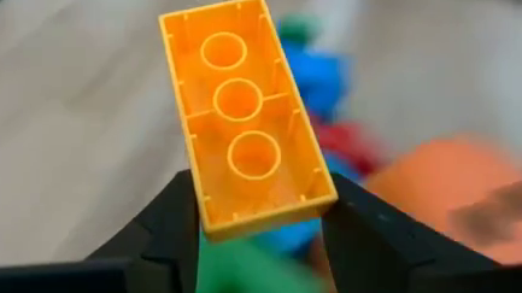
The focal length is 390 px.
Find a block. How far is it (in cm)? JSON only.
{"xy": [264, 187], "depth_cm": 9.0}
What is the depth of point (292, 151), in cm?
9.8
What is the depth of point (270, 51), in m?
0.106
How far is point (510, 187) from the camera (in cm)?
15.7
